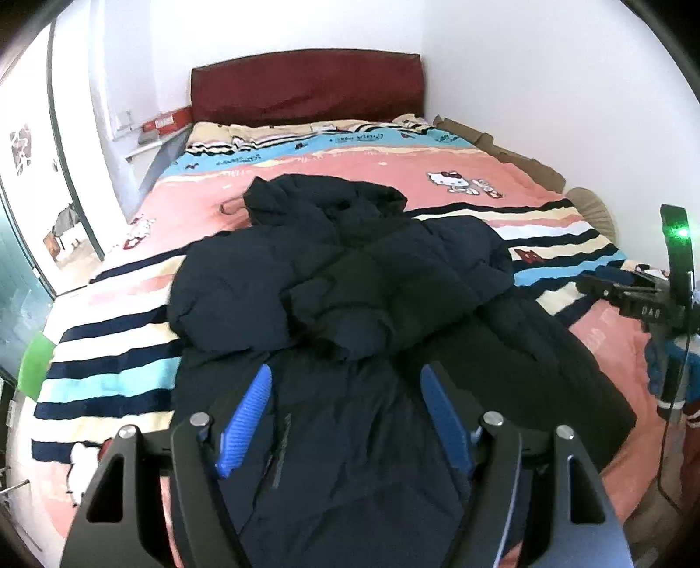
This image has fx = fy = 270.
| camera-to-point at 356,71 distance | 121 centimetres |
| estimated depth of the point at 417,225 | 38 centimetres |
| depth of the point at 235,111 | 119 centimetres |
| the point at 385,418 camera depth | 22 centimetres |
